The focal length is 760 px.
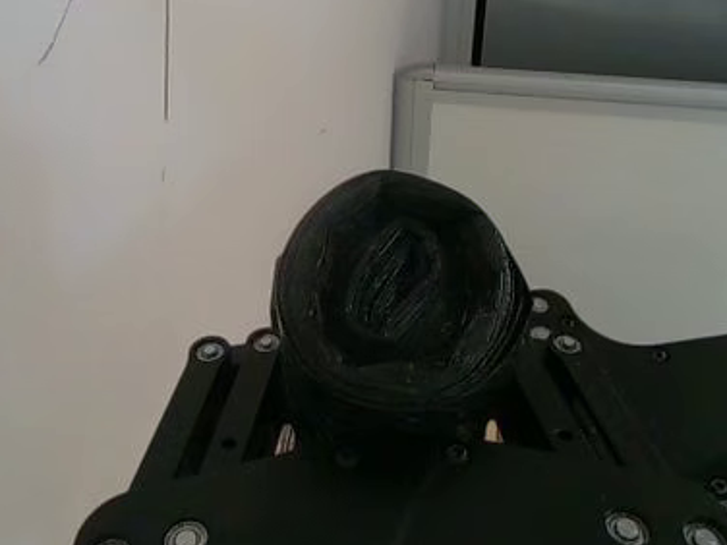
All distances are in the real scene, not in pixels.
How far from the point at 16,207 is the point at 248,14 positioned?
0.693ft

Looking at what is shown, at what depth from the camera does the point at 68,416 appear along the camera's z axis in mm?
306

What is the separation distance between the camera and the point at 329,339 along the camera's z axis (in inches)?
5.30

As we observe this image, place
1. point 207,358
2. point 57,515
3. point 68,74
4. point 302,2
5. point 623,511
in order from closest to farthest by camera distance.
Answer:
1. point 623,511
2. point 207,358
3. point 68,74
4. point 57,515
5. point 302,2

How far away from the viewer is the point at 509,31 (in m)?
1.273

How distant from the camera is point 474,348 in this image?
13.2 centimetres

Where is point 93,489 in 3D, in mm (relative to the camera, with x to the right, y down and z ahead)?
(-116, 93, 334)

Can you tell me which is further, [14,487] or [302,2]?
[302,2]

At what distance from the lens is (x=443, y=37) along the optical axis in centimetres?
124.1

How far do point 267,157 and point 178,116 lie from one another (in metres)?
0.142

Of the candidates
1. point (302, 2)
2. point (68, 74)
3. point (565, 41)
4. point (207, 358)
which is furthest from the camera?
point (565, 41)

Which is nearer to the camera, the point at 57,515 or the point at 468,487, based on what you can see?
the point at 468,487

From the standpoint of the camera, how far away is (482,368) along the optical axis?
0.130m

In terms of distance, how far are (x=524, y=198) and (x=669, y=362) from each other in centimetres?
82.0

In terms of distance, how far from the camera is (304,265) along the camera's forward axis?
139 mm

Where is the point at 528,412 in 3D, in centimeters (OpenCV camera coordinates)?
(3.1, 2.6, 14.5)

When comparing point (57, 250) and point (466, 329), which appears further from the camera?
point (57, 250)

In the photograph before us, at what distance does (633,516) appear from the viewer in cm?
11.9

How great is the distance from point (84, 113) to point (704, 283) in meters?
0.905

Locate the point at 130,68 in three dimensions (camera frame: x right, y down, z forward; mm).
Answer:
(-94, -82, 300)

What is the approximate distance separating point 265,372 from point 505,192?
2.859 ft

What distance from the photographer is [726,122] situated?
0.915 m

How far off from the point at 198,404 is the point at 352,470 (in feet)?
0.121
